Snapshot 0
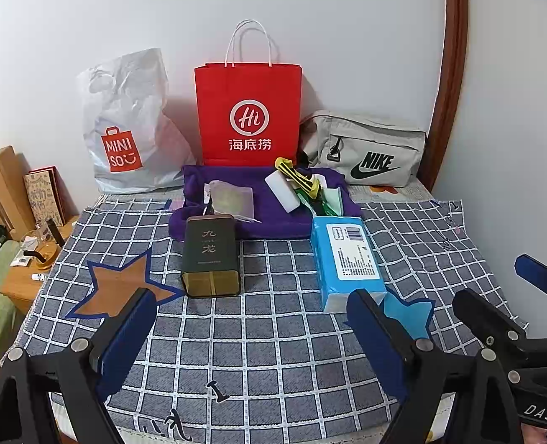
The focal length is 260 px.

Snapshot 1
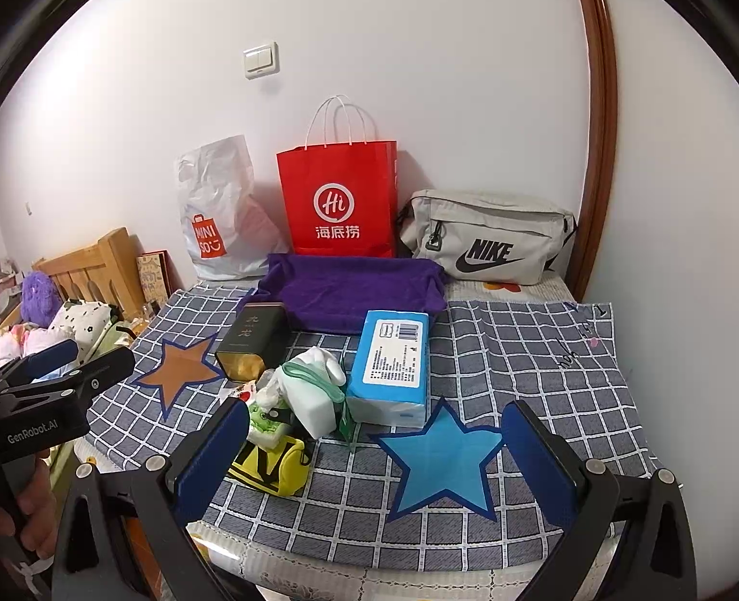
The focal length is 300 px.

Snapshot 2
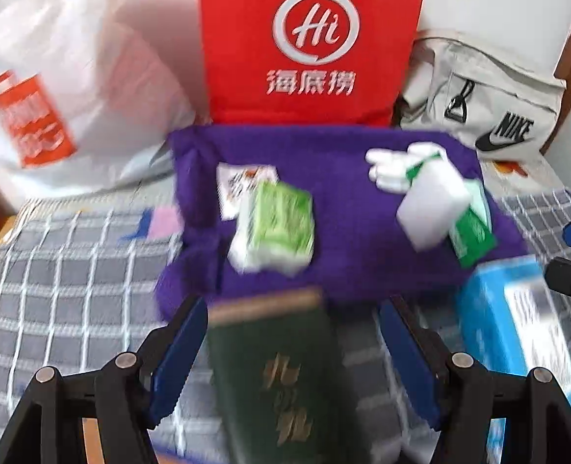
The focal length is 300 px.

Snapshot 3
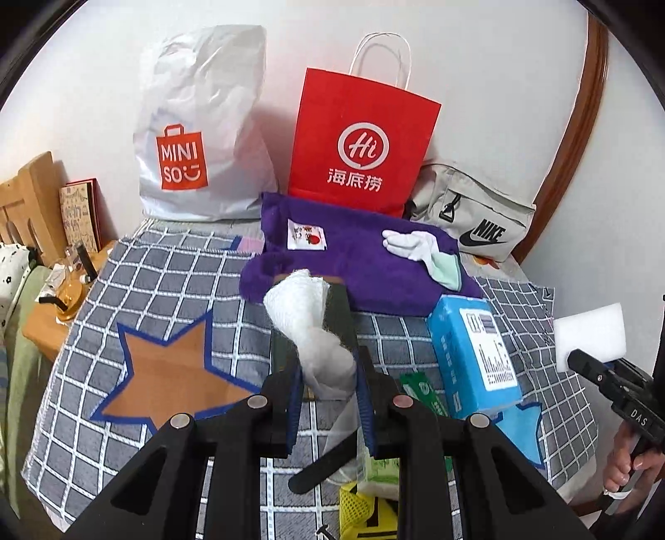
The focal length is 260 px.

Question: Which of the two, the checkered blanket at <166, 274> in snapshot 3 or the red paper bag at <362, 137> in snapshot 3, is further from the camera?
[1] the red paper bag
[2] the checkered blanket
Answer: 1

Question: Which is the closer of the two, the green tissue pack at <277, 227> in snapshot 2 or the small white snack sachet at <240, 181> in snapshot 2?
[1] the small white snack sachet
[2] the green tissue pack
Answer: 2

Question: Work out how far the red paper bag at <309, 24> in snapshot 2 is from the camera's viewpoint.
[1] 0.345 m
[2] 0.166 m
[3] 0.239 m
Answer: 3

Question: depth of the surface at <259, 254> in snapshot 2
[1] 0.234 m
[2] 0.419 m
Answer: 1

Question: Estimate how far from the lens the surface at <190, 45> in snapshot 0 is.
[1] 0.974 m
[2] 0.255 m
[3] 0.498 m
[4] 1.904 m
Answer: 3

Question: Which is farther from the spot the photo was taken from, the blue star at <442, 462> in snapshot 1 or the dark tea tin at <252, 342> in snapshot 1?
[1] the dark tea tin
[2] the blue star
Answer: 1

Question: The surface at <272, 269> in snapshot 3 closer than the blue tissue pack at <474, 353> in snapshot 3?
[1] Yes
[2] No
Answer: 2

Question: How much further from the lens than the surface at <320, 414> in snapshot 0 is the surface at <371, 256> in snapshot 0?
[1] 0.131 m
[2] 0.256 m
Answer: 1

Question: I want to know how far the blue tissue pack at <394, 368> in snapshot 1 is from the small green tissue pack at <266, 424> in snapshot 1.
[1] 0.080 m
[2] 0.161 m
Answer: 2

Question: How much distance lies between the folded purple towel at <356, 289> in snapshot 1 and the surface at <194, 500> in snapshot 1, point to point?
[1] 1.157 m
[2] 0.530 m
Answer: 2

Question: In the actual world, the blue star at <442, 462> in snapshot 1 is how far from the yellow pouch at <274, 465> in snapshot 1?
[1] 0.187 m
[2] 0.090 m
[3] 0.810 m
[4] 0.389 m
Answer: 1

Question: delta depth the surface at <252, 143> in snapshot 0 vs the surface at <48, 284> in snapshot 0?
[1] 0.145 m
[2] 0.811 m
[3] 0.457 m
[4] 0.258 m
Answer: 4

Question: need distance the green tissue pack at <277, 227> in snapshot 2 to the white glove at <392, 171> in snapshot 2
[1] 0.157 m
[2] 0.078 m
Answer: 1

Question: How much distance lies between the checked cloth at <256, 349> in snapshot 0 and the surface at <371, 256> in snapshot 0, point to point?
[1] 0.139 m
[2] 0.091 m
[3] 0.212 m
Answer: 3

